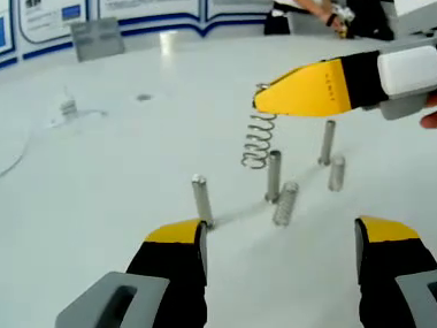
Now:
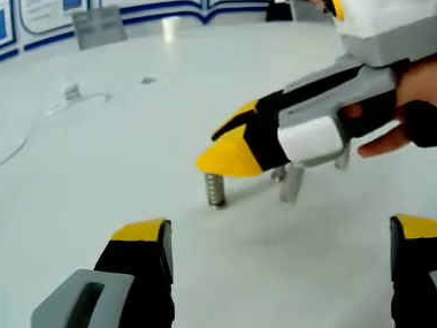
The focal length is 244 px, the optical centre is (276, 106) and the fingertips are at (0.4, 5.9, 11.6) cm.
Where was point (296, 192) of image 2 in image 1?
[288, 214]
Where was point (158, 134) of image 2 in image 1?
[154, 152]
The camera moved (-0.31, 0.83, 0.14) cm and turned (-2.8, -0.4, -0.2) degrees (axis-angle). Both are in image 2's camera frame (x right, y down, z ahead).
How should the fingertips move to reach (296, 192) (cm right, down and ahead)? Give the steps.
Same point in image 1: (288, 214)
Lens distortion: small
Corrected for the turn = (288, 214) rotated by (2.8, 0.4, 0.2) degrees = (289, 200)
Parallax in y = 200 − 192 = 8 px, too small to triangulate
Depth by eye ≈ 22.0 cm
Right of the camera ≈ 1.9 cm
Down from the camera ≈ 8.1 cm
From the fingertips = (right, down, depth) − fingertips = (1.9, 8.1, 22.0) − (0.4, 5.9, 11.6) = (1.5, 2.2, 10.4) cm
Between the fingers? no
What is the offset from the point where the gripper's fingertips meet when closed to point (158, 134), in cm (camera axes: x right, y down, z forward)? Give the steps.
Same point in image 1: (154, 152)
Lens distortion: too large to triangulate
Depth by eye ≈ 29.7 cm
Right of the camera ≈ -15.8 cm
Down from the camera ≈ 3.7 cm
From the fingertips = (right, down, depth) − fingertips = (-15.8, 3.7, 29.7) − (0.4, 5.9, 11.6) = (-16.2, -2.2, 18.1) cm
Between the fingers? no
